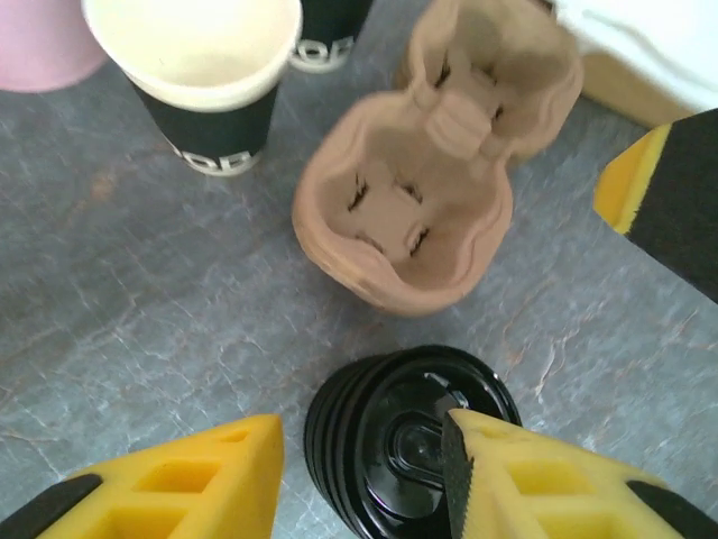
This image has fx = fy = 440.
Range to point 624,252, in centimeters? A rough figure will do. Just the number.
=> 34
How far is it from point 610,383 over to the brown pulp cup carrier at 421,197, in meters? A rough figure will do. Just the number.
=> 0.19
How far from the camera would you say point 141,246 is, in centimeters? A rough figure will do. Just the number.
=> 27
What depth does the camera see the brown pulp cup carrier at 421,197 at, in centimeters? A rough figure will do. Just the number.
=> 27
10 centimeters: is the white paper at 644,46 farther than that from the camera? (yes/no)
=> Yes
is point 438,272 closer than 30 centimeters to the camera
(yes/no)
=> Yes
